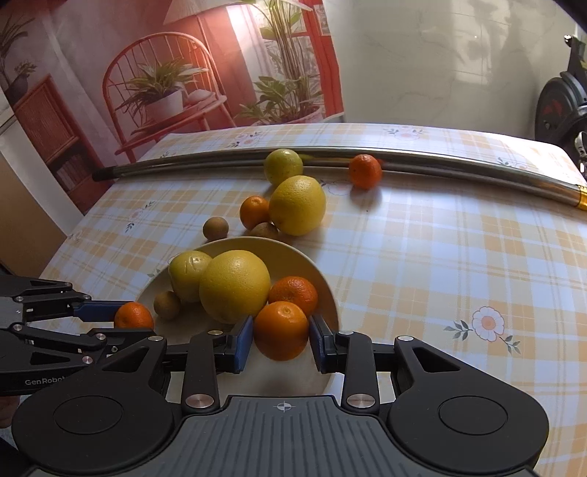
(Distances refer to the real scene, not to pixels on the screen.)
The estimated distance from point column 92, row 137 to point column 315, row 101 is 905 mm.
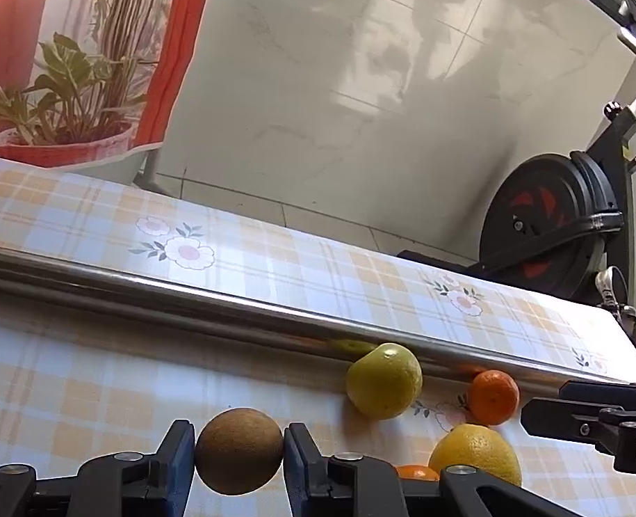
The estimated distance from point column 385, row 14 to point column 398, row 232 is 703 mm.
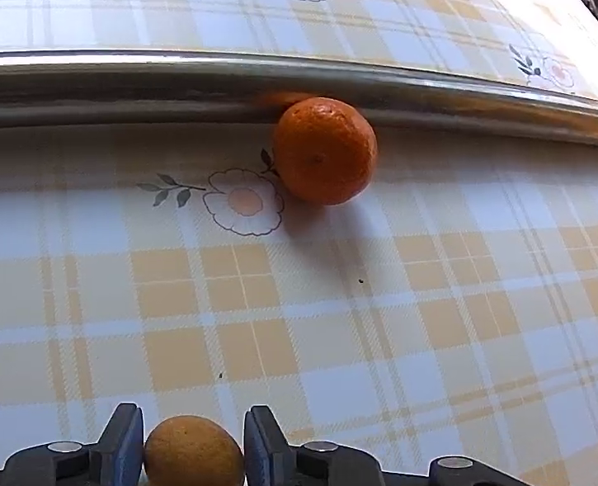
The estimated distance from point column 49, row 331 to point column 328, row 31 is 214 mm.
